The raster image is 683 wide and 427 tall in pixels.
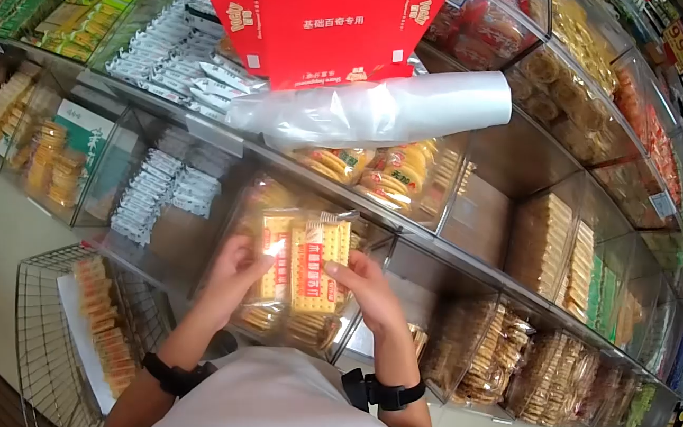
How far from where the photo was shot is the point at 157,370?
0.29 metres

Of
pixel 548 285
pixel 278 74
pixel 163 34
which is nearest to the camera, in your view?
pixel 278 74

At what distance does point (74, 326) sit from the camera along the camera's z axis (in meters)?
0.66

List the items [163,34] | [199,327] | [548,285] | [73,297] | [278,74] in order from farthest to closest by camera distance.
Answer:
[73,297]
[548,285]
[163,34]
[278,74]
[199,327]

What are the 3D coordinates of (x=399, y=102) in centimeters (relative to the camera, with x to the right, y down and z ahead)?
(8.1, -14.7, 41.8)

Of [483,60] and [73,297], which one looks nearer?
[483,60]

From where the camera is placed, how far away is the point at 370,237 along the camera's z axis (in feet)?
2.25

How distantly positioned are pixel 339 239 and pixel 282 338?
32.0 cm

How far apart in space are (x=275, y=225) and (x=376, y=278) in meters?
0.14

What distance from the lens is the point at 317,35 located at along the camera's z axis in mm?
355

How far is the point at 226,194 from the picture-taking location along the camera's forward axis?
76.7cm

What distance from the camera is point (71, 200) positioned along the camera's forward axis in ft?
1.88

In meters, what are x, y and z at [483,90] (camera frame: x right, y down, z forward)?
(0.201, -0.164, 0.394)

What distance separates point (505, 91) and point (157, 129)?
0.75 metres

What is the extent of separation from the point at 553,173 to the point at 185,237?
90.3cm

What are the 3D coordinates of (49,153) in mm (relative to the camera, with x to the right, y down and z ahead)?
(-681, -149, 531)

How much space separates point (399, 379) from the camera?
36.8 centimetres

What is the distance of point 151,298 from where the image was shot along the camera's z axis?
766 mm

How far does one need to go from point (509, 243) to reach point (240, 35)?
0.69 meters

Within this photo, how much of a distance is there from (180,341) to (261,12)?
390 mm

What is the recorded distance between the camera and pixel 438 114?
40.9 cm

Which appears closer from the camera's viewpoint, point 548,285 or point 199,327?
point 199,327

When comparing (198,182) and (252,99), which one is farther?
(198,182)
